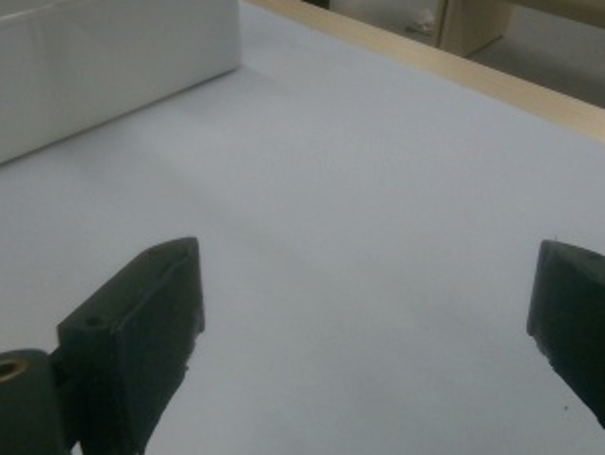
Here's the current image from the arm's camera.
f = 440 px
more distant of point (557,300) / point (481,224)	Point (481,224).
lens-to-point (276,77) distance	41.9 cm.
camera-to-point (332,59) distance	44.3 cm.
